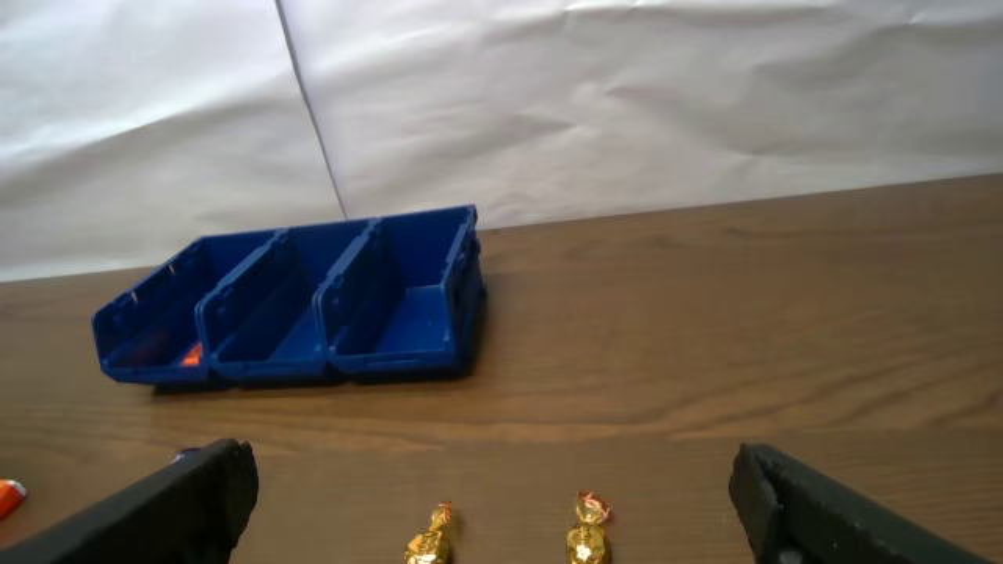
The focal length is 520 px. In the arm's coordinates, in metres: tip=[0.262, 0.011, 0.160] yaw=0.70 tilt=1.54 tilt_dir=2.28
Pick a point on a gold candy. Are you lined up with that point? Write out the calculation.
Gold candy: at (423, 542)
Where the gripper would land if lowered vertically: below the image
Gap right in the image ~ -0.068 m
Gap up in the image ~ 0.090 m
Image right, in the arm's axes = (cos(yaw), sin(yaw)) = (cos(0.70), sin(0.70)) = (0.765, 0.644)
Image up, in the arm's axes = (-sin(yaw), cos(yaw)) = (-0.644, 0.765)
Move = gap right * image right + gap up * image up = -0.068 * (0.765, 0.644) + 0.090 * (-0.644, 0.765) = (-0.110, 0.025) m
New position = tip + move = (0.262, 0.011) + (-0.110, 0.025) = (0.152, 0.036) m
Distance to move = sqrt((-0.110)**2 + 0.025**2) = 0.113 m
Lined up (within 0.02 m)? 0.113 >= 0.02, so no
